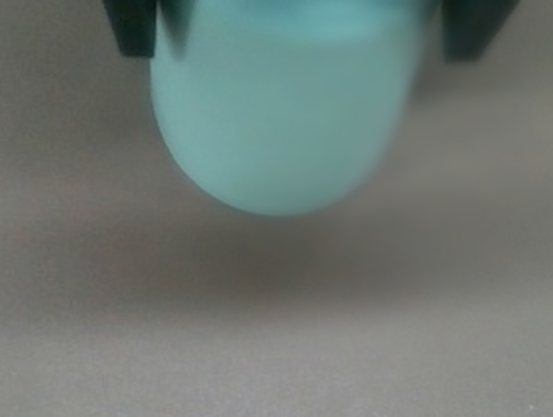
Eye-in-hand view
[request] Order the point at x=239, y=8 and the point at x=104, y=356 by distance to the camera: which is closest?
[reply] The point at x=239, y=8
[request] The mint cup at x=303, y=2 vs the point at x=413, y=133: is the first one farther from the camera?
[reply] No
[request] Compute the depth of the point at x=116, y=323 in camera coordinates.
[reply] 19.7 centimetres
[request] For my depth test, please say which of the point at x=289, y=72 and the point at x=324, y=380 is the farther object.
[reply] The point at x=324, y=380
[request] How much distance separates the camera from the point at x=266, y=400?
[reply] 19.5 centimetres
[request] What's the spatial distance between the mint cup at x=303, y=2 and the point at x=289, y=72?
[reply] 1.6 centimetres
